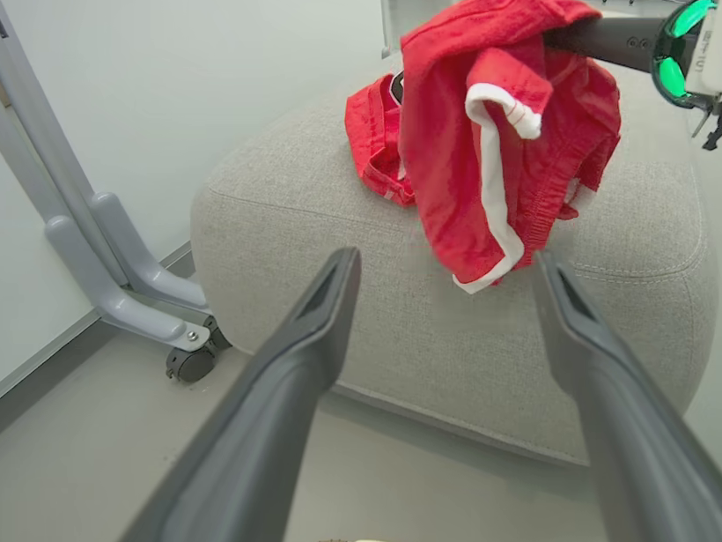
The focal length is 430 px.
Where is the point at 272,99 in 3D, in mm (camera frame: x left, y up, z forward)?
(190, 379, 966)

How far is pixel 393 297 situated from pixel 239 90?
2.194 feet

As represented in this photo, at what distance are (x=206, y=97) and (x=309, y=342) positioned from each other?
0.85 meters

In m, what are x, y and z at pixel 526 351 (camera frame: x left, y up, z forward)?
(-0.143, -0.069, 0.360)

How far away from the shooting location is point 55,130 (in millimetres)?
631

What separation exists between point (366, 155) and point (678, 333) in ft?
1.01

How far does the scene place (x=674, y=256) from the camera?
31.8 centimetres

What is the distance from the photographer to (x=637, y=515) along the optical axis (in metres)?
0.06

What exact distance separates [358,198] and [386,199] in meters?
0.03

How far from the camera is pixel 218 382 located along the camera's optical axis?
0.70 m

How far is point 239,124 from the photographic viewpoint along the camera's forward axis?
90.0 centimetres

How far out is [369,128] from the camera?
406 millimetres

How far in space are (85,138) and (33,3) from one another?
0.17 m

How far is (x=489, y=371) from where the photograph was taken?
391 mm

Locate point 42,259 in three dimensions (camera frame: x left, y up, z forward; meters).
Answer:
(0.436, 0.018, 0.663)

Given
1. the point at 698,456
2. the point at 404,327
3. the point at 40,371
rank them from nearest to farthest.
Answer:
1. the point at 698,456
2. the point at 404,327
3. the point at 40,371

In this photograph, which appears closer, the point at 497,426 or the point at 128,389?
the point at 497,426

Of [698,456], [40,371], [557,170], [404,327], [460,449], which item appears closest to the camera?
[698,456]

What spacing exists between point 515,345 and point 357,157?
0.734 ft

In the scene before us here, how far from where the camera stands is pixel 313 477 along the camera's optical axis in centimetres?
57.1

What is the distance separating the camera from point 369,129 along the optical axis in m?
0.41

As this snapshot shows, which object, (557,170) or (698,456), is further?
(557,170)
